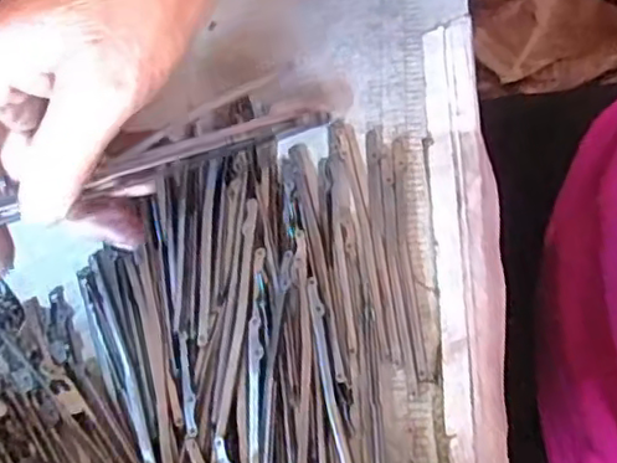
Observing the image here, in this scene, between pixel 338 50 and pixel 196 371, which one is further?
pixel 338 50

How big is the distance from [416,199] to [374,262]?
0.032m

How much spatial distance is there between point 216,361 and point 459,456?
3.59 inches

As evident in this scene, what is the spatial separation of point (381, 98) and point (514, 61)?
0.321 metres

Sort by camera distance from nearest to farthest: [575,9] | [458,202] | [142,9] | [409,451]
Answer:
1. [142,9]
2. [409,451]
3. [458,202]
4. [575,9]

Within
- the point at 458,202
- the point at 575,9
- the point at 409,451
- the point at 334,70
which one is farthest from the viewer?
the point at 575,9

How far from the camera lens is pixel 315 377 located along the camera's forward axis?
26.7 cm

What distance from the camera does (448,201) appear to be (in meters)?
0.291

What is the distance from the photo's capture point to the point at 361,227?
0.291m

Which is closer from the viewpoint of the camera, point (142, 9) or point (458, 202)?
point (142, 9)

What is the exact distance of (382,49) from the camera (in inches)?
12.72

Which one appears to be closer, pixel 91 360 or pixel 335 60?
pixel 91 360

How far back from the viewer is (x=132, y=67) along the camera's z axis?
0.757 feet

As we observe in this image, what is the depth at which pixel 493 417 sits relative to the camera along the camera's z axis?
10.35 inches

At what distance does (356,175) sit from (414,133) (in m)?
0.031

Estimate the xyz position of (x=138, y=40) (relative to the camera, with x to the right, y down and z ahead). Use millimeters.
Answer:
(-53, -60, 231)

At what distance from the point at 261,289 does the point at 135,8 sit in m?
0.107

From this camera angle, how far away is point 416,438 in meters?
0.262

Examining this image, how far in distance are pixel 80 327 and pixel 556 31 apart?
0.480 m

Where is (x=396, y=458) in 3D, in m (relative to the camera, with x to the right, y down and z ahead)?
(0.031, 0.079, 0.260)

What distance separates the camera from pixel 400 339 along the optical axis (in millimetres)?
275

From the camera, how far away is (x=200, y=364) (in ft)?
0.887

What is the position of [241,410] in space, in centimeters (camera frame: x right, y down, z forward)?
(-2.3, 6.2, 26.2)
